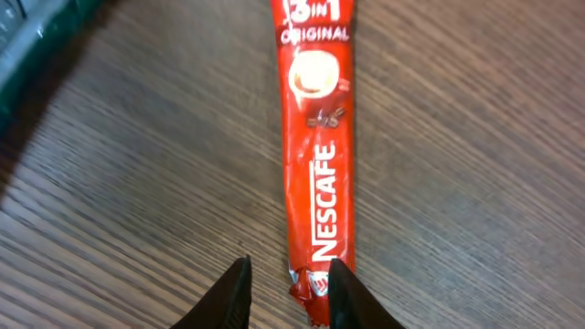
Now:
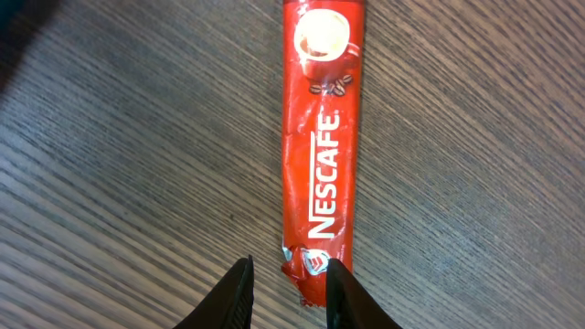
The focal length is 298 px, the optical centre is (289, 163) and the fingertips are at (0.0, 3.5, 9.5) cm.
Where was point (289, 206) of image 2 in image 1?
[293, 231]
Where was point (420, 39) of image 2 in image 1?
[406, 69]
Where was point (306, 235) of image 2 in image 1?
[310, 258]
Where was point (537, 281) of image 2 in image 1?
[541, 293]
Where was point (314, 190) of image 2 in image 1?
[316, 215]
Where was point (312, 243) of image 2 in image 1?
[316, 266]
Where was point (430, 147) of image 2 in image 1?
[425, 168]
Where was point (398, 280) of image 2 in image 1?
[404, 297]
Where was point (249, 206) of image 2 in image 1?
[255, 232]
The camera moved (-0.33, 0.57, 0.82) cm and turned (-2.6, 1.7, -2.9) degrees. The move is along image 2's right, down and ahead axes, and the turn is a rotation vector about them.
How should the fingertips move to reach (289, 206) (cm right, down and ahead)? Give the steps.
Match in image 1: (293, 231)
Lens distortion: small
Without the rotation = (293, 231) rotated by (2.6, -1.7, 2.9) degrees = (281, 217)
Parallax in y = 217 - 206 = 11 px
Pixels from centre = 217 - 163 = 54 px
Depth = (focal length × move down - pixels from centre × move ahead) / parallax = (298 × 0.57 - 54 × 0.82) / 11 = (169.86 - 44.28) / 11 = 125.58 / 11 = 11.4 cm
Right of the camera = (x - centre x) × depth / focal length = (289 - 289) × 11.4 / 298 = 0.0 cm
Down from the camera = (y - centre y) × depth / focal length = (206 - 163) × 11.4 / 298 = 1.6 cm
From the fingertips = (right, down, depth) - fingertips = (0.0, 1.6, 11.4) - (0.0, 3.5, 9.5) = (0.0, -1.9, 1.9) cm
Between the fingers? no
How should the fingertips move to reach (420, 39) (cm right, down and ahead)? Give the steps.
Match in image 1: (406, 69)
Lens distortion: small
Without the rotation = (406, 69) rotated by (2.6, -1.7, 2.9) degrees = (403, 61)
Parallax in y = 61 - 39 = 22 px
Pixels from centre = 61 - 163 = -102 px
Depth = (focal length × move down - pixels from centre × move ahead) / parallax = (298 × 0.57 - (-102) × 0.82) / 22 = (169.86 - (-83.64)) / 22 = 253.5 / 22 = 11.5 cm
Right of the camera = (x - centre x) × depth / focal length = (420 - 289) × 11.5 / 298 = 5.1 cm
Down from the camera = (y - centre y) × depth / focal length = (39 - 163) × 11.5 / 298 = -4.8 cm
From the fingertips = (right, down, depth) - fingertips = (5.1, -4.8, 11.5) - (0.0, 3.5, 9.5) = (5.1, -8.3, 2.0) cm
Between the fingers? no
